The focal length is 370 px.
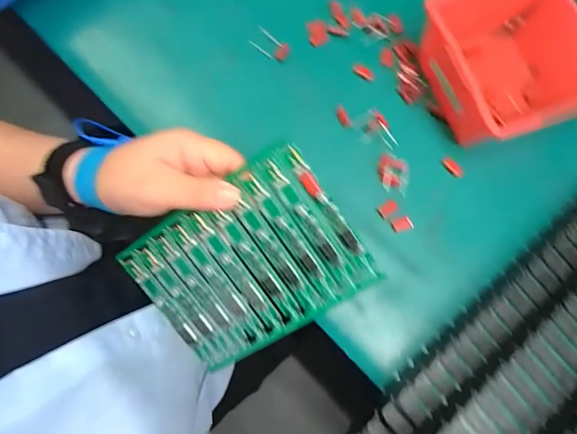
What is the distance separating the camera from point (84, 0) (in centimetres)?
34.8

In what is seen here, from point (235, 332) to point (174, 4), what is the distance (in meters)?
0.31

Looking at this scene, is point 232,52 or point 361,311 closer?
point 361,311

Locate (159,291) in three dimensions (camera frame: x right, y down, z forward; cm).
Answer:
(-10.0, 5.8, 29.2)

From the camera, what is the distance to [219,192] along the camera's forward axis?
0.25 meters

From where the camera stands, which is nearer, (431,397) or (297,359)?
(431,397)

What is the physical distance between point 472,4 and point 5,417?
0.41m

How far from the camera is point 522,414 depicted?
29.1cm

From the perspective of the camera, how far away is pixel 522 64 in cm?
34.7

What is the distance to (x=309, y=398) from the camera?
881 millimetres

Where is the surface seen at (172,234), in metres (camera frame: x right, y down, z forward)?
(-0.086, 0.013, 0.278)

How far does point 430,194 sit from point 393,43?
0.14 metres

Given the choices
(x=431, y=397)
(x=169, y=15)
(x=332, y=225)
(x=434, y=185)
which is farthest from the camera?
(x=169, y=15)

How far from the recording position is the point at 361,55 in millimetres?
339

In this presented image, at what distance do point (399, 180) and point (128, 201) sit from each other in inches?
8.32

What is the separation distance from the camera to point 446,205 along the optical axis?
32.2 centimetres

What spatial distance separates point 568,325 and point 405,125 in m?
0.21

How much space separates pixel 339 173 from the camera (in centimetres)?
32.8

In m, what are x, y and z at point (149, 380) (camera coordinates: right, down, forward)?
(-0.093, 0.109, 0.252)

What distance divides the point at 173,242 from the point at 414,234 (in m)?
0.20

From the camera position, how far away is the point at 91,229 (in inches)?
11.94

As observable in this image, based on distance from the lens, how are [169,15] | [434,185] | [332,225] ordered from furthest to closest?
[169,15] > [434,185] > [332,225]
